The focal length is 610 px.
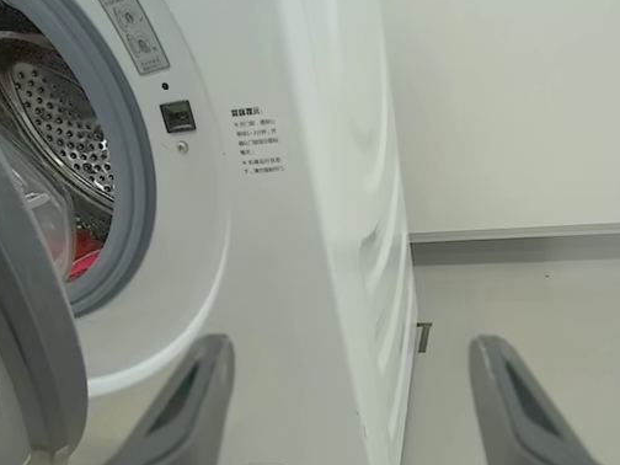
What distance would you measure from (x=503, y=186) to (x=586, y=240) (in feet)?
0.90

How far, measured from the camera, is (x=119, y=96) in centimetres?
46.1

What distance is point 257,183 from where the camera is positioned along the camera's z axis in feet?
1.48

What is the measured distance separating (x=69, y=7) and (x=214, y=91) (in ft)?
0.38

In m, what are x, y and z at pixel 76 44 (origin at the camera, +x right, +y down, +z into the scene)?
(-0.160, -0.127, 0.450)

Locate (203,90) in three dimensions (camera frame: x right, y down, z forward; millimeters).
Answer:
(-72, -94, 435)

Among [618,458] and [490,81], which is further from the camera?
[490,81]

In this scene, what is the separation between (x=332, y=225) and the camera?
18.28 inches

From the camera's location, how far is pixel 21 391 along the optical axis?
30.6 centimetres

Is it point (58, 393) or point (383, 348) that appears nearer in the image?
point (58, 393)

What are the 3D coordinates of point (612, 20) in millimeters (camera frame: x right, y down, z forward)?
(433, -301, 916)

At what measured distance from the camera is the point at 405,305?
0.88 metres

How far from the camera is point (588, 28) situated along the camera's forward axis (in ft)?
3.04

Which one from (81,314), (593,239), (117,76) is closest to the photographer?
(117,76)

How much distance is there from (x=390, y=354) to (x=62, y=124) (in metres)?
0.52

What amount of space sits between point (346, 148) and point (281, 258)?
0.390 feet

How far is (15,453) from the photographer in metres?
0.34

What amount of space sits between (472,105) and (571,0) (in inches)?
7.60

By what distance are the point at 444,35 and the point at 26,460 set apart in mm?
847

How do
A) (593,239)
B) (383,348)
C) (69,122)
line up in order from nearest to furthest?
(383,348)
(69,122)
(593,239)

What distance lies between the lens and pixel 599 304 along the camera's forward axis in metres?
0.99

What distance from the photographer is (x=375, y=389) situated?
1.862 feet

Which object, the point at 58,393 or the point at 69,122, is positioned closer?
the point at 58,393
